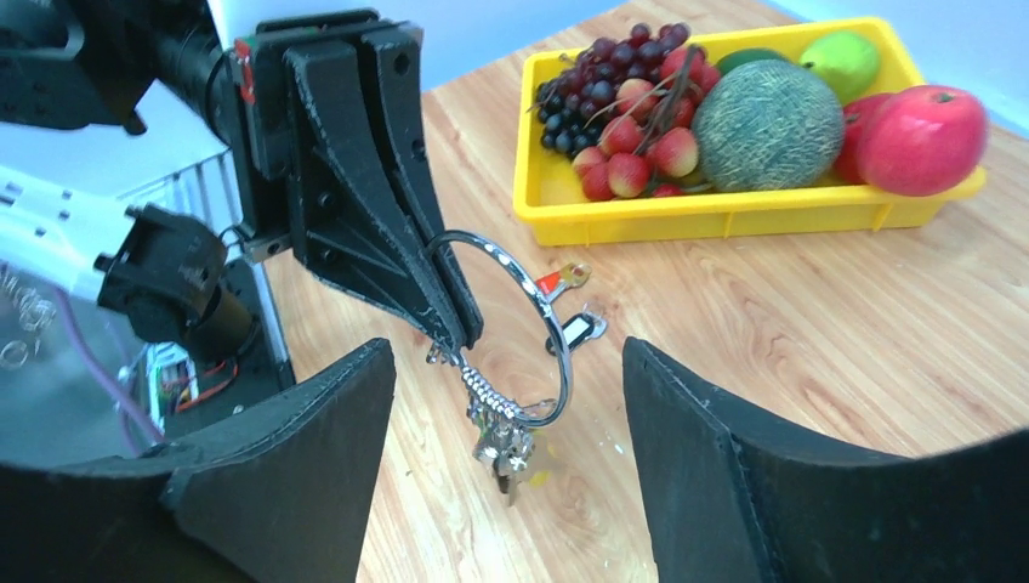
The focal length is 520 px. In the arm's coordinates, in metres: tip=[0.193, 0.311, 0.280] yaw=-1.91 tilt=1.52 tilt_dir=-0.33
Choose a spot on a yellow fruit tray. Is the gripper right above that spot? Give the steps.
Yellow fruit tray: pixel (826, 207)
Where the gripper would land: (556, 542)
Error right in the picture ~ 0.242 m
Error up in the picture ~ 0.240 m
Picture right, in the arm's axes = (cos(yaw), sin(yaw)) = (cos(-1.91), sin(-1.91)) = (-0.333, -0.943)
Picture up, in the arm's axes = (-sin(yaw), cos(yaw)) = (0.943, -0.333)
Move = error right * picture right + error up * picture up = 0.242 * (-0.333, -0.943) + 0.240 * (0.943, -0.333) = (0.146, -0.308) m
New position = tip + move = (0.193, 0.311) + (0.146, -0.308) = (0.339, 0.003) m
Distance to move = sqrt(0.146**2 + (-0.308)**2) = 0.341 m
Lined up (within 0.02 m)? 0.341 >= 0.02, so no
